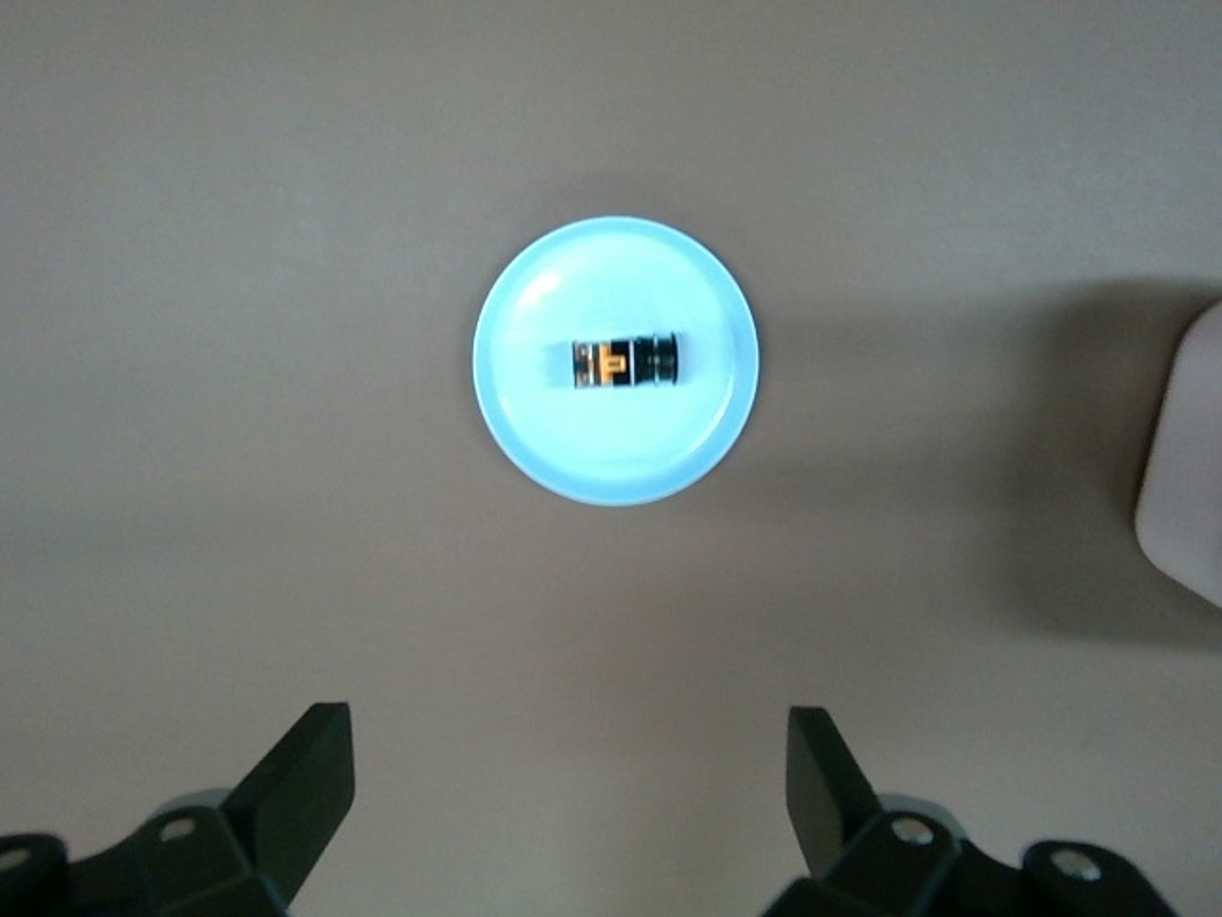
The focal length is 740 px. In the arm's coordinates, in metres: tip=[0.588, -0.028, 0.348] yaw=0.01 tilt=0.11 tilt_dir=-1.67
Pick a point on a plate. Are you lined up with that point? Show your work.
Plate: at (611, 457)
Spot straight below the gripper: (607, 460)
Gap right in the picture ≈ 0.003 m
Gap up in the picture ≈ 0.001 m
Picture right, in the arm's axes = (cos(yaw), sin(yaw)) = (cos(0.01), sin(0.01)) = (1.000, 0.010)
Picture up, in the arm's axes = (-sin(yaw), cos(yaw)) = (-0.010, 1.000)
Move = gap right · picture right + gap up · picture up = 0.003 · (1.000, 0.010) + 0.001 · (-0.010, 1.000) = (0.003, 0.001) m
Goal = tip + move = (0.588, -0.028) + (0.003, 0.001) = (0.591, -0.027) m
Distance to move = √(0.003² + 0.001²) = 0.003 m
Lined up (within 0.02 m)? 0.003 < 0.02, so yes
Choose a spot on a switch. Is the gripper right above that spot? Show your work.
Switch: at (623, 362)
Spot straight below the gripper: (607, 460)
Gap right in the picture ≈ 0.012 m
Gap up in the picture ≈ 0.068 m
Picture right, in the arm's axes = (cos(yaw), sin(yaw)) = (cos(0.01), sin(0.01)) = (1.000, 0.010)
Picture up, in the arm's axes = (-sin(yaw), cos(yaw)) = (-0.010, 1.000)
Move = gap right · picture right + gap up · picture up = 0.012 · (1.000, 0.010) + 0.068 · (-0.010, 1.000) = (0.011, 0.068) m
Goal = tip + move = (0.588, -0.028) + (0.011, 0.068) = (0.599, 0.040) m
Distance to move = √(0.011² + 0.068²) = 0.069 m
Lined up (within 0.02 m)? 0.069 ≥ 0.02, so no
